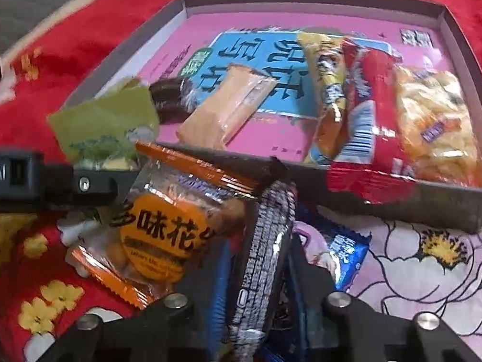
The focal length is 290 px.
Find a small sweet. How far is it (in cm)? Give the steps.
Position in the image: (226, 110)
Edges: (209, 95), (244, 123)
Span in pixels = √((244 − 209)² + (123 − 95)²) = 45 px
Real span ≈ 2.9 cm
Distance = focal length × real span / span in pixels = 290 × 2.9 / 45 = 18.7 cm
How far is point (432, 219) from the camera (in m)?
0.129
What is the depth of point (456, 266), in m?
0.116
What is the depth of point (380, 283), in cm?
12.2
